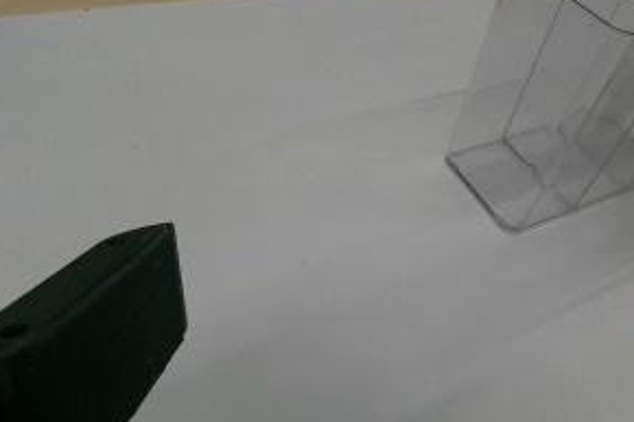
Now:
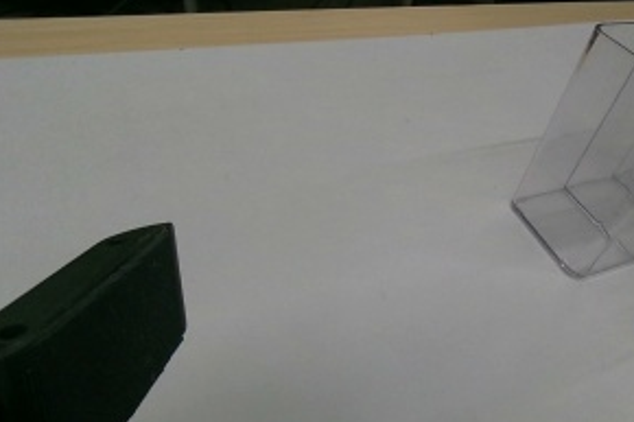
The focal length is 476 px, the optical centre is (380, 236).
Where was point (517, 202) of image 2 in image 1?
[451, 156]
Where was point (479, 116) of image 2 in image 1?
[415, 68]
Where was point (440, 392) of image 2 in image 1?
[370, 363]
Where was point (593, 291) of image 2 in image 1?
[532, 245]
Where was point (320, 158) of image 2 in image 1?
[240, 123]
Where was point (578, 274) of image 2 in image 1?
[513, 228]
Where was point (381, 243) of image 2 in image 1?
[307, 210]
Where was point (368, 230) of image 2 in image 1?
[293, 197]
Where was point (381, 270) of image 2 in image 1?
[307, 238]
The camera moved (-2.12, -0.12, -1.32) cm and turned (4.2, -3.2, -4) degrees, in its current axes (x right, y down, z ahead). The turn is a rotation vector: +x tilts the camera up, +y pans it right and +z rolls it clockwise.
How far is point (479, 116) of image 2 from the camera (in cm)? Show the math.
Match in image 1: (415, 68)
Lens distortion: small
Corrected for the turn = (415, 68) rotated by (-4.2, 3.2, 4) degrees = (451, 109)
Shift in x = 451 - 479 = -28 px
Pixels from centre = 451 - 380 = 71 px
Depth = (focal length * move right - pixels from centre * move ahead) / shift = (476 * (-2.12) - 71 * (-1.32)) / (-28) = (-1009.12 - (-93.72)) / (-28) = -915.4 / (-28) = 32.7 cm
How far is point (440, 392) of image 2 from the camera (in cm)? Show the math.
Match in image 1: (370, 363)
Lens distortion: small
Corrected for the turn = (370, 363) rotated by (-4.2, 3.2, 4) degrees = (386, 401)
Shift in x = 386 - 440 = -54 px
Pixels from centre = 386 - 380 = 6 px
Depth = (focal length * move right - pixels from centre * move ahead) / shift = (476 * (-2.12) - 6 * (-1.32)) / (-54) = (-1009.12 - (-7.92)) / (-54) = -1001.2 / (-54) = 18.5 cm
